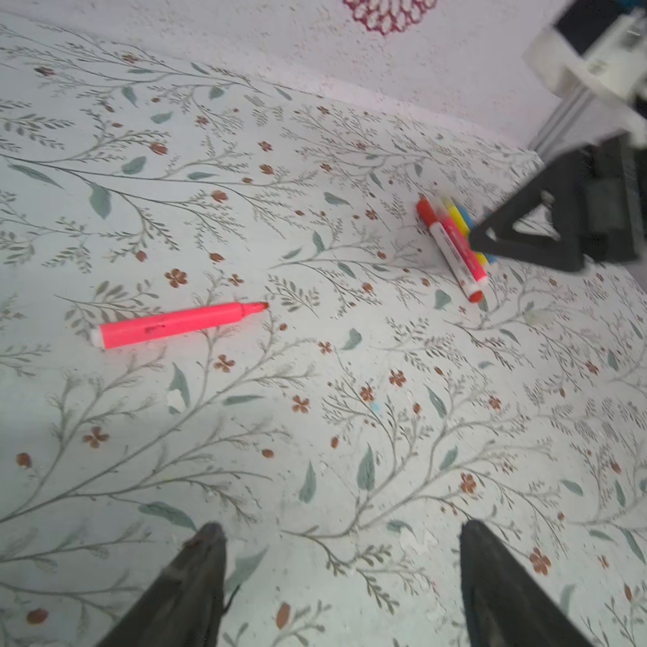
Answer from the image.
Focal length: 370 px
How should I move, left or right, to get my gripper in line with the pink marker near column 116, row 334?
left

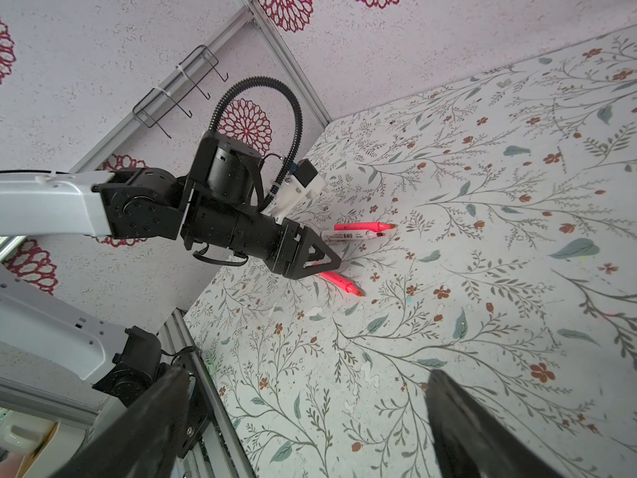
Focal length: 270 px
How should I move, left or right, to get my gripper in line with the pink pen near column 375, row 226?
right

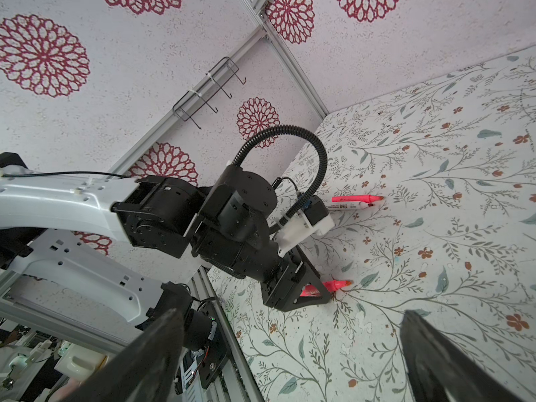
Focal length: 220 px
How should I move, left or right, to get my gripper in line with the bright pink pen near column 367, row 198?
right

